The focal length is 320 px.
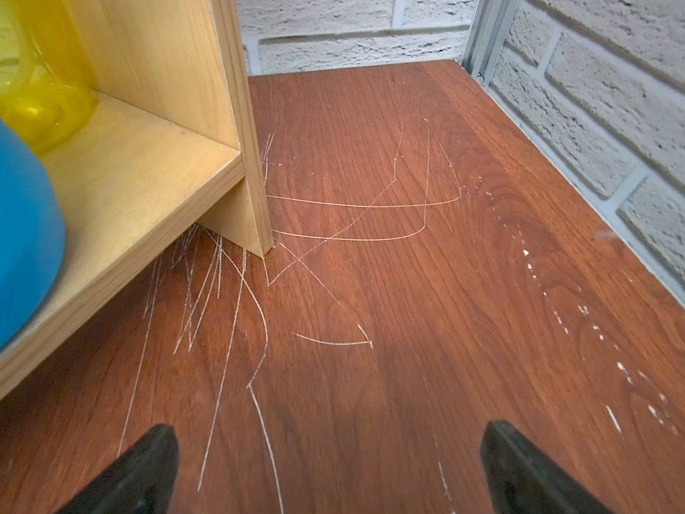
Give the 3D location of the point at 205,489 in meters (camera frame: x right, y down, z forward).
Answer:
(-0.060, 0.094, 0.139)

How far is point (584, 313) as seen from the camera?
0.201 m

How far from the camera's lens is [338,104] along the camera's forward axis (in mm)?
337

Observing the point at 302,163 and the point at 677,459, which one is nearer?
the point at 677,459

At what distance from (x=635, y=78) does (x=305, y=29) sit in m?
0.323

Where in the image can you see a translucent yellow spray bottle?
[46, 98]

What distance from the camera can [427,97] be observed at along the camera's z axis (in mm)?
349

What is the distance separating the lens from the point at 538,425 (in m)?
0.162

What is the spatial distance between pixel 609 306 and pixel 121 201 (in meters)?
0.271

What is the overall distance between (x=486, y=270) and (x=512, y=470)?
0.143 metres

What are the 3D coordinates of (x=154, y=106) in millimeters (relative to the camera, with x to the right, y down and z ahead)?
(-100, -74, 169)

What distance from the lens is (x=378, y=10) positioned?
0.384 meters

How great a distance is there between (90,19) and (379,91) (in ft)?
0.871

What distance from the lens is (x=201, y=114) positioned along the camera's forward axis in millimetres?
154

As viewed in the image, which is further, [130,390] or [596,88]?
[596,88]

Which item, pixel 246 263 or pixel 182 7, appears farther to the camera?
pixel 246 263

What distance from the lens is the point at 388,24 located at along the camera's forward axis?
39.7 centimetres

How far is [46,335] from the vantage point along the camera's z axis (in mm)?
104
